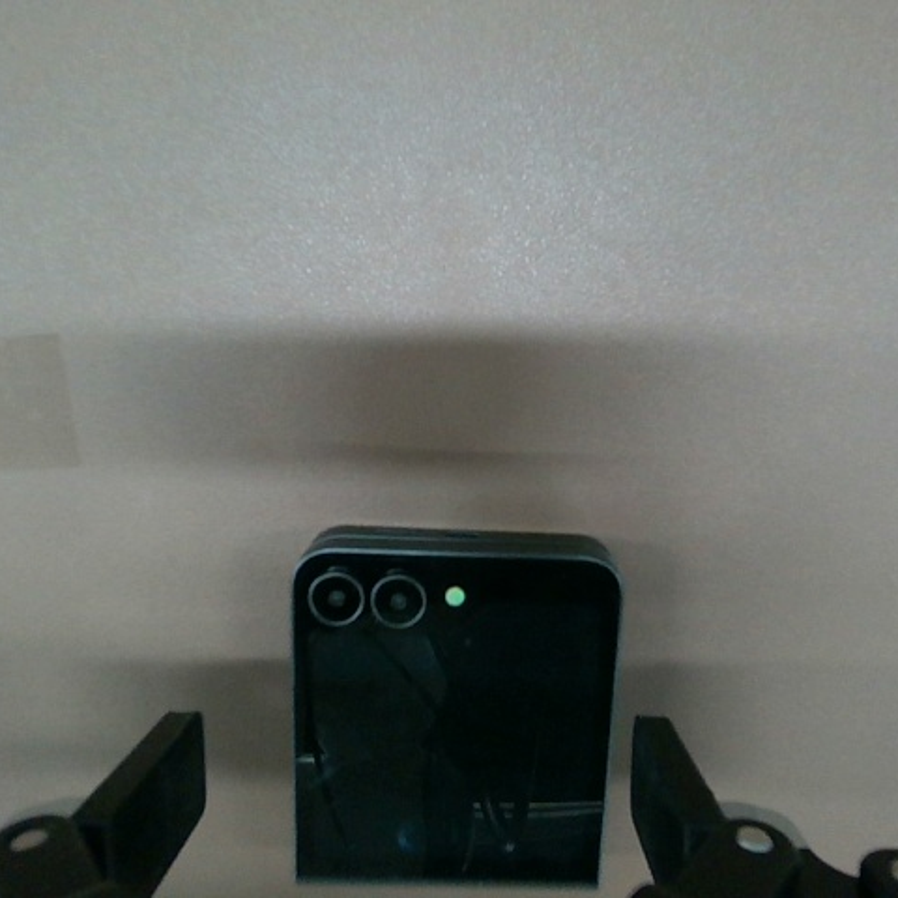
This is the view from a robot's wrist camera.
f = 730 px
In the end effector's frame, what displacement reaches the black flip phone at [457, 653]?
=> 0.9 cm right, 2.2 cm up and 1.0 cm back
